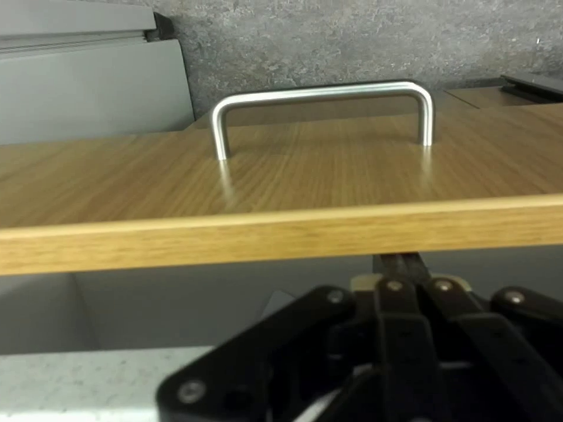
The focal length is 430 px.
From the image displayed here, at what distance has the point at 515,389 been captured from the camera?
0.076 m

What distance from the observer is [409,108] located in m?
0.693

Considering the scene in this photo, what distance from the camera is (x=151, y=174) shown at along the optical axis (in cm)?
19.9

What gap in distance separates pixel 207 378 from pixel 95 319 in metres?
0.266

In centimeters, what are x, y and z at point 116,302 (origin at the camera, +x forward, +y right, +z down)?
(31.7, -11.7, 6.6)

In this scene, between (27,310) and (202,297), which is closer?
(27,310)

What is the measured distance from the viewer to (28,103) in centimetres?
45.2

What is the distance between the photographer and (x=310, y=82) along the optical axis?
3.056ft

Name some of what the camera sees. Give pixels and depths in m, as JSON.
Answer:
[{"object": "drawer handle", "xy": [322, 94], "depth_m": 0.186}]

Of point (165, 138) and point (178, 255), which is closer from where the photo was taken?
point (178, 255)

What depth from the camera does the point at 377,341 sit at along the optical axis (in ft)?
0.311

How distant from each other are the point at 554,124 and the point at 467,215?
0.118 meters

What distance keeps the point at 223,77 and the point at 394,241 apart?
34.33 inches

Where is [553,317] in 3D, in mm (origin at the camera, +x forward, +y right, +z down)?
(105, 70, 27)

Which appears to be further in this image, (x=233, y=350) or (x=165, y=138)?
(x=165, y=138)

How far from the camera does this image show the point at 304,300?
11.9cm

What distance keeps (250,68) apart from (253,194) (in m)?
0.828

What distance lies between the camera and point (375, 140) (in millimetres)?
217
